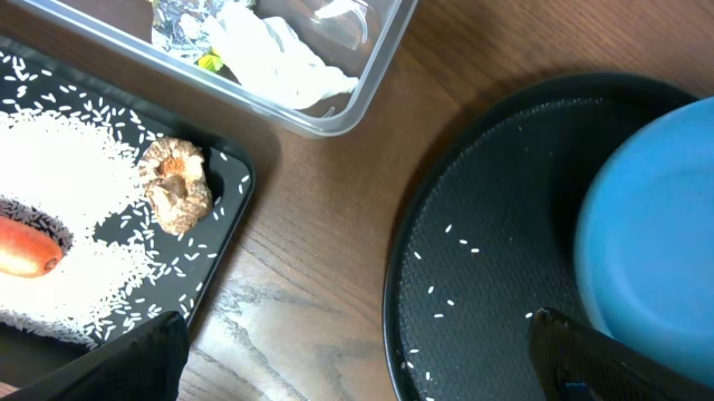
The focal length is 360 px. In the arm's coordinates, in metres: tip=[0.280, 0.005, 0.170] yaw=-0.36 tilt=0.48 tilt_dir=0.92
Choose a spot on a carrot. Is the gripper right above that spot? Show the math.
Carrot: pixel (30, 254)
Going straight down, the gripper lands at: (323, 245)
Offset right in the picture ~ -0.188 m
Offset up in the picture ~ -0.002 m
Picture right, in the arm's axes = (cos(yaw), sin(yaw)) = (cos(-0.36), sin(-0.36)) = (0.936, -0.352)
Picture up, in the arm's axes = (-sin(yaw), cos(yaw)) = (0.352, 0.936)
Move = offset right * picture right + offset up * picture up = -0.188 * (0.936, -0.352) + (-0.002) * (0.352, 0.936) = (-0.177, 0.064) m
Target = tip + move = (0.280, 0.005) + (-0.177, 0.064) = (0.103, 0.069) m
Distance to move = sqrt((-0.177)**2 + 0.064**2) = 0.188 m
Lined up (within 0.02 m)? 0.188 >= 0.02, so no
